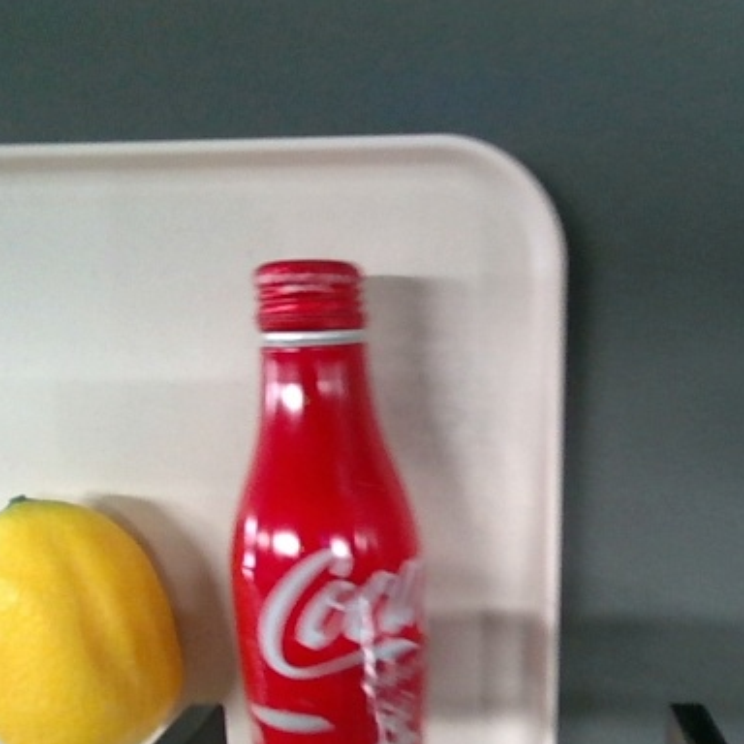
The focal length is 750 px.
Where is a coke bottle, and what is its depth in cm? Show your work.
Location: (324, 549)
Endpoints: (234, 603), (421, 584)
Size in pixels = sqrt((421 - 234)**2 + (603 - 584)**2) = 188 px
Real size ~ 4.6 cm
Depth = focal length * real size / size in pixels = 750 * 4.6 / 188 = 18.4 cm
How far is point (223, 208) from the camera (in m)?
0.221
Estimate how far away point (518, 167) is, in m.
0.208
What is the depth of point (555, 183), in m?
0.215
